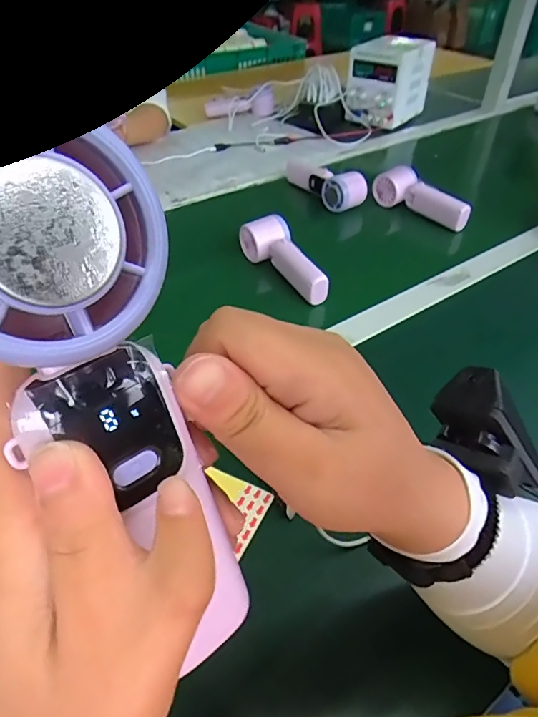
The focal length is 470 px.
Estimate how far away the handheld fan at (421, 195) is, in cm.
79.2
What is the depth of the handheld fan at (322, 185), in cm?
82.8
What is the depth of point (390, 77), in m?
1.069
